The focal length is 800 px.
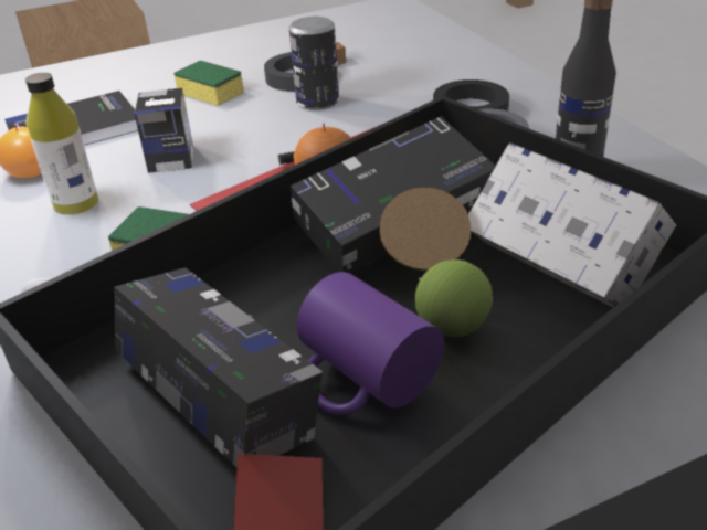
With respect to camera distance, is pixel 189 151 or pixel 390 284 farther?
pixel 189 151

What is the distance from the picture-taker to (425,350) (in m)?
0.667

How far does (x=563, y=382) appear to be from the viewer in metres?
0.647

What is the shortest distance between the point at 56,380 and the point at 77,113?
653mm

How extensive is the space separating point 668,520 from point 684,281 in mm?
594

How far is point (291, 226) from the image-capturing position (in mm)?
927

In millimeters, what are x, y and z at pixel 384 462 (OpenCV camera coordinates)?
(25, 159, 645)

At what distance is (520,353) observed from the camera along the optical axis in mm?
738

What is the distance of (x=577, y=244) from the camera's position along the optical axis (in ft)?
2.476

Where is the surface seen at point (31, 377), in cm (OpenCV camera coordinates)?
(-27.7, 9.6, 68.8)

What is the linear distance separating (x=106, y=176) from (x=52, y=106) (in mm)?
159

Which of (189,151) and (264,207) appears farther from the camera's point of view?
(189,151)

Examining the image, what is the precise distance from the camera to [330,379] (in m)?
0.724

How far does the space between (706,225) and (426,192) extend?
0.935 feet

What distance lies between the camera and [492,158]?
3.277ft

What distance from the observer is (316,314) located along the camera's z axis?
687mm

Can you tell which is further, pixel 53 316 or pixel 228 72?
pixel 228 72
